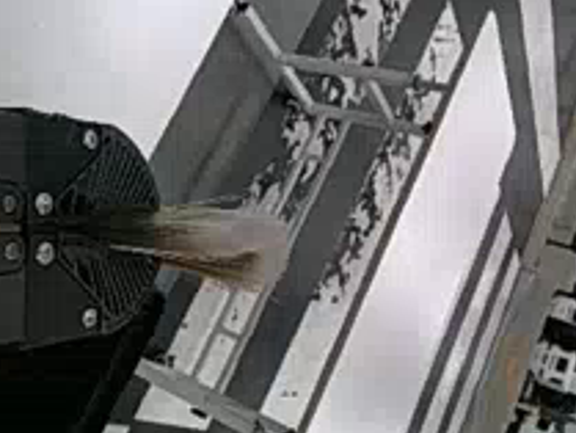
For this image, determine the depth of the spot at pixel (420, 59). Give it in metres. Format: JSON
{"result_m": 2.731}
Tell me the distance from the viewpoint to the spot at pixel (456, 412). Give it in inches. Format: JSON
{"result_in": 213.4}
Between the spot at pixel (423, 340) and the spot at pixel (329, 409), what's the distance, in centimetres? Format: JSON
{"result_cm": 46.9}
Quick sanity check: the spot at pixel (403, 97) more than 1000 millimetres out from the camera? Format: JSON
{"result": true}
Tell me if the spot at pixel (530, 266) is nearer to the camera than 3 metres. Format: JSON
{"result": false}
